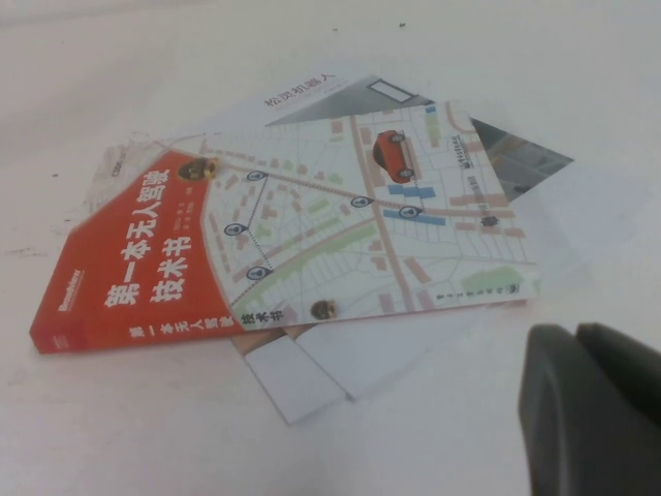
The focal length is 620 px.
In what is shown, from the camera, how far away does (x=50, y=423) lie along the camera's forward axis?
0.287 meters

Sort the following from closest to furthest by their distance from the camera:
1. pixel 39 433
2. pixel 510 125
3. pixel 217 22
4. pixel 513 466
1. pixel 513 466
2. pixel 39 433
3. pixel 510 125
4. pixel 217 22

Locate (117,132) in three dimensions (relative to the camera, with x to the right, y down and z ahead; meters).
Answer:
(-0.166, -0.099, 0.508)

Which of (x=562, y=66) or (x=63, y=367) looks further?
(x=562, y=66)

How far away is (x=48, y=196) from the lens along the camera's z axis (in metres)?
0.444

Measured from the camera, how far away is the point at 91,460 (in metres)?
0.269

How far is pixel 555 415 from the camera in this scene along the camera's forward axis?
9.6 cm

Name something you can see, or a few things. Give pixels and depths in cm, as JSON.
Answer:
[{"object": "map-covered book", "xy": [290, 238], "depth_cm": 33.7}]

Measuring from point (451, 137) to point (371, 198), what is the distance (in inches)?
3.06

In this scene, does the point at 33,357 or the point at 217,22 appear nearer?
the point at 33,357

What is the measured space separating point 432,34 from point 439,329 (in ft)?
1.213

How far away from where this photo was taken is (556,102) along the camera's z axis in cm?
44.9

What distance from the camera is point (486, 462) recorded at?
24.4cm

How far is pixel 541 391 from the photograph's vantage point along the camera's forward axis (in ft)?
0.347

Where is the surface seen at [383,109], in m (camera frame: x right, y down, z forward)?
(0.047, -0.111, 0.476)

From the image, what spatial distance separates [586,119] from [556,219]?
0.116 m

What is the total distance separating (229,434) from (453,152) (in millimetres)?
215

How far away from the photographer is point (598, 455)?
72 millimetres
